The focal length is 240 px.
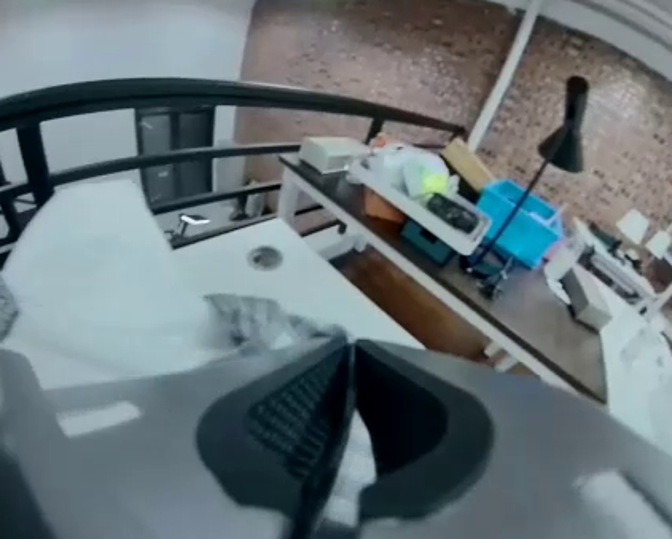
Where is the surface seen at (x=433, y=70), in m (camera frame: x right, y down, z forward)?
(1.093, -2.184, 1.991)

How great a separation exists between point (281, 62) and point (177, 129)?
3209 mm

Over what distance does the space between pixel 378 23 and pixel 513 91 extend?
2.024 metres

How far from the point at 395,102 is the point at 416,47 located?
73.9 cm

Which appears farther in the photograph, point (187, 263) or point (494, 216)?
point (494, 216)

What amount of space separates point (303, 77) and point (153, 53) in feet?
11.044

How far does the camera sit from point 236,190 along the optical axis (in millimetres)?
881

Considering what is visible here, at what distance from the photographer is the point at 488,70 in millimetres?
1627

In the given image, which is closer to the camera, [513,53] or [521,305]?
[521,305]

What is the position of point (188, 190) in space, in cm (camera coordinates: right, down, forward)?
(-412.0, -203.6, 588.3)

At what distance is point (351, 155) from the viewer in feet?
2.594

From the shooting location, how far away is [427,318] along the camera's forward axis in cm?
147.5

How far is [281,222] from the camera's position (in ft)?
1.684

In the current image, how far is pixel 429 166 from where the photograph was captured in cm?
53.0

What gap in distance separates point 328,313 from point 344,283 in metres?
0.074

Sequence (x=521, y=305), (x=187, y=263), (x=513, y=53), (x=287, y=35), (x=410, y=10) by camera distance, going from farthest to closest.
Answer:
(x=287, y=35), (x=410, y=10), (x=513, y=53), (x=521, y=305), (x=187, y=263)

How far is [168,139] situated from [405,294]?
6.570m

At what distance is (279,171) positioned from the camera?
470.2 cm

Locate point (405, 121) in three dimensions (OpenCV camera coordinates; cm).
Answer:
(43.7, -92.1, 129.6)

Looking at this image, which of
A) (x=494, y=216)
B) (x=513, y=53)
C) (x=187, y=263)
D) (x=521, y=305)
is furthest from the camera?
(x=513, y=53)

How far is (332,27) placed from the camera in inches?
101.32

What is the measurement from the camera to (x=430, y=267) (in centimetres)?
55.4

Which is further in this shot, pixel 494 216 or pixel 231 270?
pixel 494 216
